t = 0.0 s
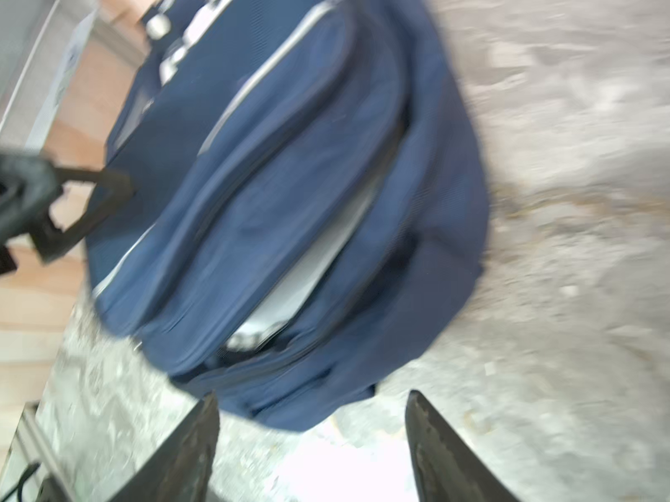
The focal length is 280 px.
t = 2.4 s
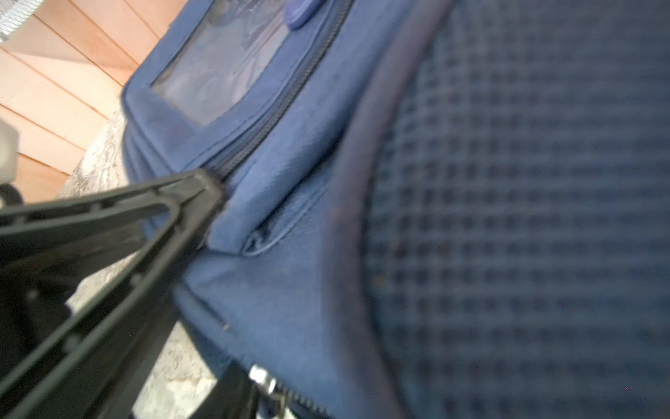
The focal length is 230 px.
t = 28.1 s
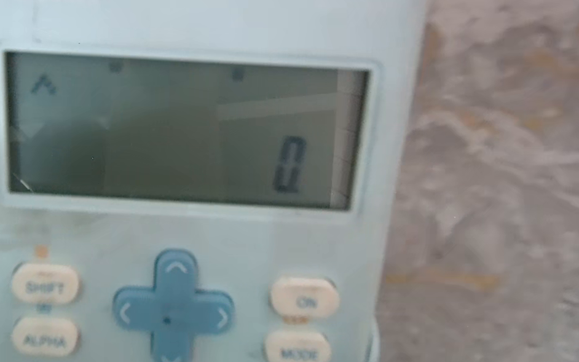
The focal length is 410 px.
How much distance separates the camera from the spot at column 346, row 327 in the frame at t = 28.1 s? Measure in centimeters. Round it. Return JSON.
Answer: {"answer_cm": 9}
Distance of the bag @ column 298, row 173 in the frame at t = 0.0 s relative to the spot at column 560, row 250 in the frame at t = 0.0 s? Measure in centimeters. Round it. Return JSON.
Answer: {"answer_cm": 16}
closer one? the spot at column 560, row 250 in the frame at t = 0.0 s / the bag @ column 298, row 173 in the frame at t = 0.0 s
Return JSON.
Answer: {"answer": "bag @ column 298, row 173 in the frame at t = 0.0 s"}
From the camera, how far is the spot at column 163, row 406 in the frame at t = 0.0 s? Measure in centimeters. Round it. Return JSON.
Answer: {"answer_cm": 30}
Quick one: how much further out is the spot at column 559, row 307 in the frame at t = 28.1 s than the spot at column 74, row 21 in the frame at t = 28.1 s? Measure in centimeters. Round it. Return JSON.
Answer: {"answer_cm": 6}
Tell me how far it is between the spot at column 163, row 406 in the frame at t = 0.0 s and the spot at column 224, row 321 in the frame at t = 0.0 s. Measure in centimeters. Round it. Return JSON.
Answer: {"answer_cm": 25}
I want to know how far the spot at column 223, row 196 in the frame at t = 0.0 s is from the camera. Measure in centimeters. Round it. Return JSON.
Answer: {"answer_cm": 15}
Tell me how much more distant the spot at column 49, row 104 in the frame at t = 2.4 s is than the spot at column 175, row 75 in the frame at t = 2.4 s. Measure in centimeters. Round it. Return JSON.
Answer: {"answer_cm": 22}
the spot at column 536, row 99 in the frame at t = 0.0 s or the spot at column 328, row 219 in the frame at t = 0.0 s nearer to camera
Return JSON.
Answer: {"answer": "spot at column 328, row 219 in the frame at t = 0.0 s"}
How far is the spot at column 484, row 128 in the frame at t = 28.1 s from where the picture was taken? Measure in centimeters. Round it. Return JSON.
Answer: {"answer_cm": 10}
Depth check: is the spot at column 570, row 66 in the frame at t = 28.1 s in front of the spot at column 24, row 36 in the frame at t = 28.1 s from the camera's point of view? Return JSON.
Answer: {"answer": false}
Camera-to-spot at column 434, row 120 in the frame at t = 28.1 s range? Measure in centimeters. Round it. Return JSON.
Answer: {"answer_cm": 10}
